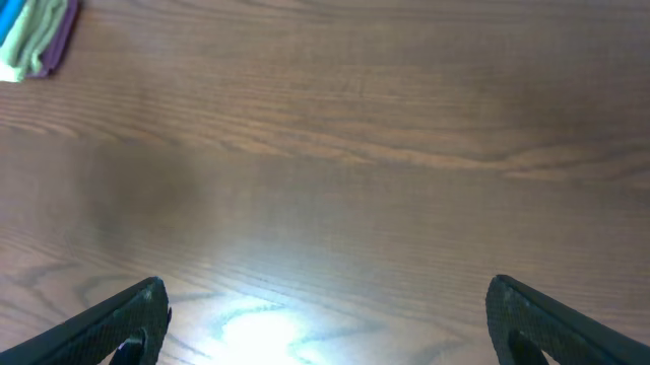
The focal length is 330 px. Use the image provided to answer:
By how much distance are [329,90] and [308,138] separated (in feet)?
0.222

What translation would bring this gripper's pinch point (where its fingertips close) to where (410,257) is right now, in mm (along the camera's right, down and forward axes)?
(99, 49, 270)

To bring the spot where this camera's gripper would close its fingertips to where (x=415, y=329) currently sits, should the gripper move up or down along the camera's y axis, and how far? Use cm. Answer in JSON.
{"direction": "down", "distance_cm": 12.3}

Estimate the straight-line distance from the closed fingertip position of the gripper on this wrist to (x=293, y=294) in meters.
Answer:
0.307

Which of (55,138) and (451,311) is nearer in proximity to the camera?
(451,311)

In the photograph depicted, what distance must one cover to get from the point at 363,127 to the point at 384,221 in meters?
0.117

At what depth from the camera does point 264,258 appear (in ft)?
1.308

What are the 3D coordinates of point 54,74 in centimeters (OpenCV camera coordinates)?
(-43.1, -17.2, 52.5)

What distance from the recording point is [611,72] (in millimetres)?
356

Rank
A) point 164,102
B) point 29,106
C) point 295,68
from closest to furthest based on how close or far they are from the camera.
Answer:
point 295,68
point 164,102
point 29,106

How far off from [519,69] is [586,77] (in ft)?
0.224

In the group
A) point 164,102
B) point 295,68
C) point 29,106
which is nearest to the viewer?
point 295,68

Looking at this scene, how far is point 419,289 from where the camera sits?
356 millimetres

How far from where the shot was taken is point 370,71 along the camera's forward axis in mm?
415

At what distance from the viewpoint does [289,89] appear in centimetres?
43.3

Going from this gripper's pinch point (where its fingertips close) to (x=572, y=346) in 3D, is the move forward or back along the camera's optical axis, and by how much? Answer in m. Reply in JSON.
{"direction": "back", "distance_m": 0.031}

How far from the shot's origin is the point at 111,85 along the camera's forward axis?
49.6cm

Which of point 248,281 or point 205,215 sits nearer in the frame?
point 248,281

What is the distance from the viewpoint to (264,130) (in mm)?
430

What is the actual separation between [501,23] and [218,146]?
1.257ft

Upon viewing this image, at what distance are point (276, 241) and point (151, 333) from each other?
0.314 m

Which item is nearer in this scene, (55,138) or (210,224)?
(210,224)

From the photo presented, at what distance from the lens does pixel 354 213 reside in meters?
0.386

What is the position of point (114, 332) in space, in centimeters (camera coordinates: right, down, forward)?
(-4.6, 3.4, 7.2)

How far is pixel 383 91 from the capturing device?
1.332ft

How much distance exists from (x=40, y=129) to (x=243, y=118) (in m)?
0.343

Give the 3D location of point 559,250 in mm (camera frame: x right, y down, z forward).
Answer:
(244, 72, 335)
